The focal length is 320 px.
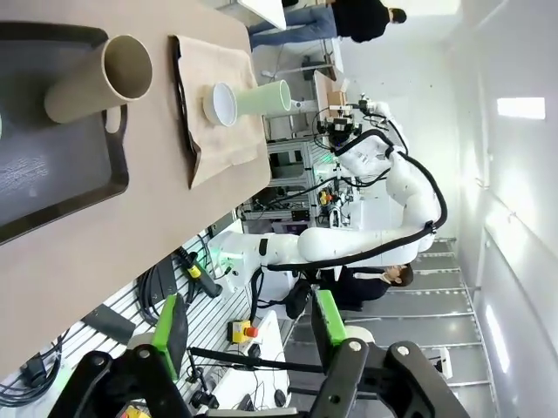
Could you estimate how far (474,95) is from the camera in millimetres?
3429

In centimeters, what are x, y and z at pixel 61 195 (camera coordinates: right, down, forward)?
(-30.8, -3.0, 39.2)

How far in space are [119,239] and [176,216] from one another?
0.164 m

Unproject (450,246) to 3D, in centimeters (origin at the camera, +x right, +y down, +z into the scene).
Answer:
(311.3, 53.1, 493.2)

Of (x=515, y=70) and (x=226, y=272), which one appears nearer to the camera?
(x=226, y=272)

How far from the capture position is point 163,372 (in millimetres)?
91

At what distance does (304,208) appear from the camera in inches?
104.31

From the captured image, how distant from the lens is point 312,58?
173.79 inches

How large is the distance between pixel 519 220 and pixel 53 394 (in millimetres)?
3548

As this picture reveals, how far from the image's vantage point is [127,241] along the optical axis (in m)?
0.521

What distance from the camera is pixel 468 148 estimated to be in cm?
401.0

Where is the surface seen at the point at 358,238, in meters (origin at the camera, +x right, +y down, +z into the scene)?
(0.258, 0.067, 0.920)

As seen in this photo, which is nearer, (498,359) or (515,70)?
(515,70)

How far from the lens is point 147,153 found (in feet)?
1.884

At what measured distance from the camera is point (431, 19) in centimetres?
350.4

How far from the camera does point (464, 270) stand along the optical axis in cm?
422.3

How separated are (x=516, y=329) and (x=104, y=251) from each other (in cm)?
344.5

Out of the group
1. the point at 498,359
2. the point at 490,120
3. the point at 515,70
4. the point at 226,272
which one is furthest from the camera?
the point at 490,120

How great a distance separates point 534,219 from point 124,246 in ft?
10.260

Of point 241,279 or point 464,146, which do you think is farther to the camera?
point 464,146

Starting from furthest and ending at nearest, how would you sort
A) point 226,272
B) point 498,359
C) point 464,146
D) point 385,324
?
point 464,146 → point 385,324 → point 498,359 → point 226,272

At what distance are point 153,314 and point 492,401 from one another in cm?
348.9

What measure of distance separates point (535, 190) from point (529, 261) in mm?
664
